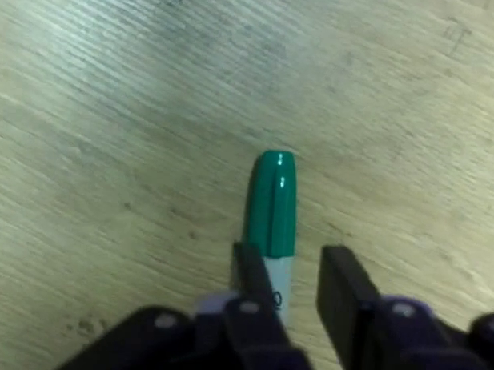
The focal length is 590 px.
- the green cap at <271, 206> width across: 23 mm.
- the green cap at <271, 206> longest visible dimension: 50 mm.
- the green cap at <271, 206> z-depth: 273 mm.
